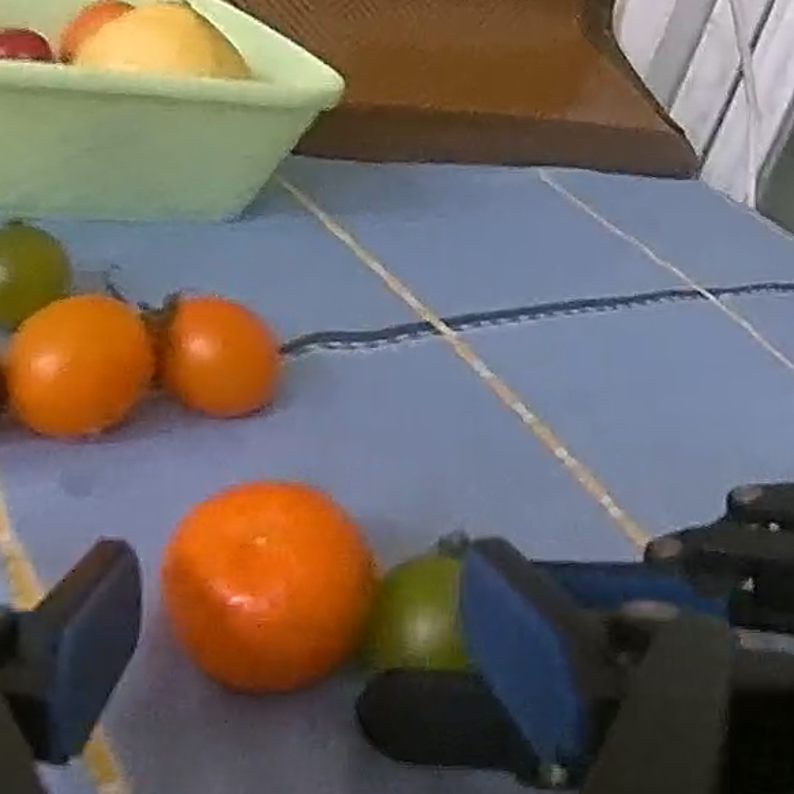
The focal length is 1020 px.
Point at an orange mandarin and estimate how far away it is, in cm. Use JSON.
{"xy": [266, 584], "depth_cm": 16.5}
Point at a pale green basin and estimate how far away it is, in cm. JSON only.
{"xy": [72, 127], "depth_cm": 28.4}
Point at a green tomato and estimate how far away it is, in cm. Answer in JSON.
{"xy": [414, 618], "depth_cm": 17.3}
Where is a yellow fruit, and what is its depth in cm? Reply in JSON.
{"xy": [161, 45], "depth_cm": 31.5}
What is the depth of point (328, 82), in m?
0.34
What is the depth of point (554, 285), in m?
0.37
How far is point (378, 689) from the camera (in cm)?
16.7
